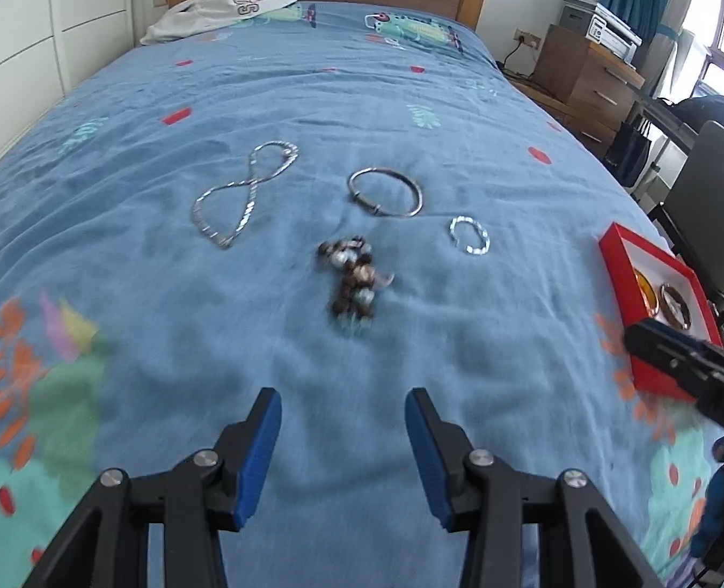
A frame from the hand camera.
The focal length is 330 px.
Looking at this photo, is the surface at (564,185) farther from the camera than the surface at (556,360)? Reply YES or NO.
YES
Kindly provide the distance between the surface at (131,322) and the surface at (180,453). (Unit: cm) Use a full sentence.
As the crow flies, the surface at (131,322) to the surface at (180,453) is 9.6cm.
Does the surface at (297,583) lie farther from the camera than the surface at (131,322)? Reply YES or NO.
NO
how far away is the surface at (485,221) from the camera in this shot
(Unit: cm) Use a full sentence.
Relative to the camera, the surface at (485,221) sits at a depth of 29.5cm.
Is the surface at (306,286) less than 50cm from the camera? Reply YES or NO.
YES
